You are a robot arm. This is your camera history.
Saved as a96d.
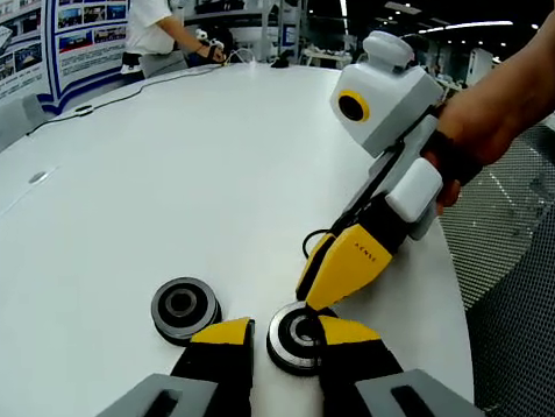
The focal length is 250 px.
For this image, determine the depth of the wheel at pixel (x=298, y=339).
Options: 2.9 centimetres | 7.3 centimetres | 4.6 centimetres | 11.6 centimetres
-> 11.6 centimetres
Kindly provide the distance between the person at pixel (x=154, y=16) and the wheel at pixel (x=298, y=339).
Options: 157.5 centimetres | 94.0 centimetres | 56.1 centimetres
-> 157.5 centimetres
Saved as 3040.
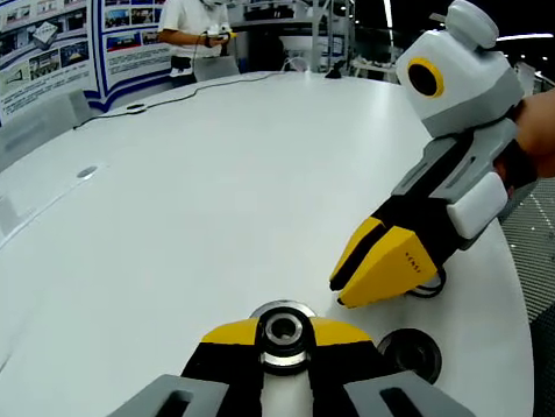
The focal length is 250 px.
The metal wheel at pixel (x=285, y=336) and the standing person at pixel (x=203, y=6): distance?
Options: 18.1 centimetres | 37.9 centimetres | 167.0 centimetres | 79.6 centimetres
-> 167.0 centimetres
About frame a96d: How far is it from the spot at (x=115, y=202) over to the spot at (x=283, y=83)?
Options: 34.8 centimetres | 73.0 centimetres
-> 73.0 centimetres
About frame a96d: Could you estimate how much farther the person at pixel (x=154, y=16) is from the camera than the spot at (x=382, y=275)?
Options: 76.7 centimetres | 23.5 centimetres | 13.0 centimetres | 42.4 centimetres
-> 76.7 centimetres
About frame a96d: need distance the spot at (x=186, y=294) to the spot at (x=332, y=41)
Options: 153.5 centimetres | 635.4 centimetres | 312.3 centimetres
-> 635.4 centimetres
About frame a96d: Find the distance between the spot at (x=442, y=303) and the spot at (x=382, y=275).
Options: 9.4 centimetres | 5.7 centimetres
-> 5.7 centimetres
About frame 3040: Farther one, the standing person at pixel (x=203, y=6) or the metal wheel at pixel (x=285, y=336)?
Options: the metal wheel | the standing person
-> the standing person
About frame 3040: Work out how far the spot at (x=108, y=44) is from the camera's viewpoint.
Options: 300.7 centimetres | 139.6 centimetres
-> 139.6 centimetres
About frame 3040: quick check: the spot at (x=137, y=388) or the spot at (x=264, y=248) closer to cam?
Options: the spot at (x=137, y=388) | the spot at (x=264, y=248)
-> the spot at (x=137, y=388)
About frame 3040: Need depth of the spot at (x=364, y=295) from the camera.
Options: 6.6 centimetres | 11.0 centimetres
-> 11.0 centimetres
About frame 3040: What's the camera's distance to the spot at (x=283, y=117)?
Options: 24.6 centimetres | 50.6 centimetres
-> 50.6 centimetres
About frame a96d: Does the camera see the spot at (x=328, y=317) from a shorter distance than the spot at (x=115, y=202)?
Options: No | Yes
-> Yes
